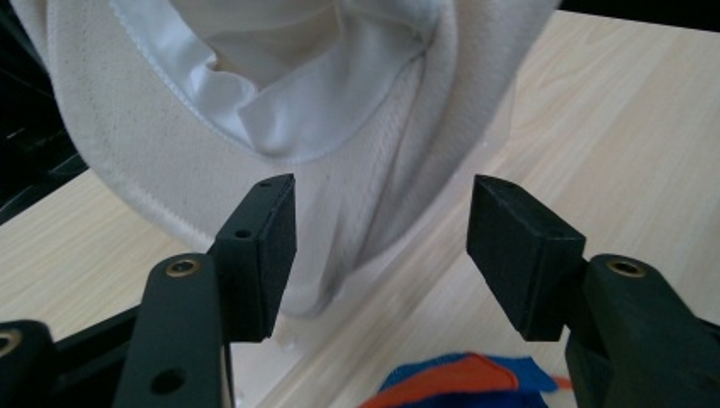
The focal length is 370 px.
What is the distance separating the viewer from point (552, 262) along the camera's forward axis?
78 millimetres

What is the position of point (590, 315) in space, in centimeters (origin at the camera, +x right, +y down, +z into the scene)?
(4.6, 2.2, 7.4)

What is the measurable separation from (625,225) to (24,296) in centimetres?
46.5

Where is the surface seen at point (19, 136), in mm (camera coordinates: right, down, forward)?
(-1339, -265, 1438)

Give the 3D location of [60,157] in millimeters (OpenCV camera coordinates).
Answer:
(-1217, -191, 1483)

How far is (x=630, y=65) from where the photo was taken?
0.34 meters

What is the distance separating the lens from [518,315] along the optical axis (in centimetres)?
8.5

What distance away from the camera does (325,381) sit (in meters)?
0.22

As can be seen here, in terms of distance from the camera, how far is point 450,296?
23.6 centimetres

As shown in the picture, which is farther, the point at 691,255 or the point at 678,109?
the point at 678,109

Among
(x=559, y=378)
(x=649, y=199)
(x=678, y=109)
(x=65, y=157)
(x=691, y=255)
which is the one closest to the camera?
(x=559, y=378)

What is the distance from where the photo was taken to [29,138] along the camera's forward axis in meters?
1.46

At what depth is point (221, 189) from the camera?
18.2cm

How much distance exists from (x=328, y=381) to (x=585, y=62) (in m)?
0.37

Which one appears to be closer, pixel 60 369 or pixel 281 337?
pixel 60 369

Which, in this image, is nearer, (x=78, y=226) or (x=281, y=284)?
(x=281, y=284)

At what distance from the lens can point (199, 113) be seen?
0.17m

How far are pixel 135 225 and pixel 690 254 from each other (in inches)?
16.59

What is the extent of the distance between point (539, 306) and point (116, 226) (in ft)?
1.21

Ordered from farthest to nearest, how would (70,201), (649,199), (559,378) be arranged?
(70,201) > (649,199) > (559,378)

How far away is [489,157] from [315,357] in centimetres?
20.0

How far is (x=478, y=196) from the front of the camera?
0.11 m

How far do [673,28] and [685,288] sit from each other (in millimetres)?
297
